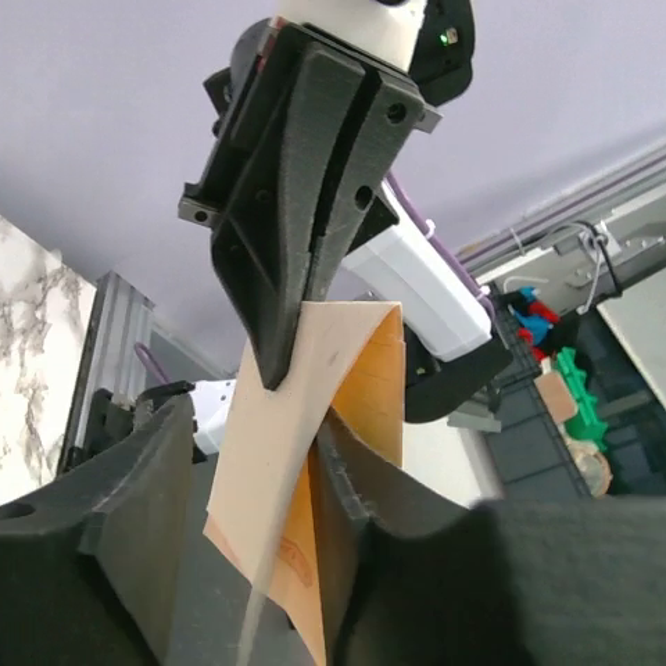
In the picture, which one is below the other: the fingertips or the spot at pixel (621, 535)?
The spot at pixel (621, 535)
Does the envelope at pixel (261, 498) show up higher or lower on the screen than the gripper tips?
Lower
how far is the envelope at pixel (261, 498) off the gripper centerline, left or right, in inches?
Right: 0.1 inches
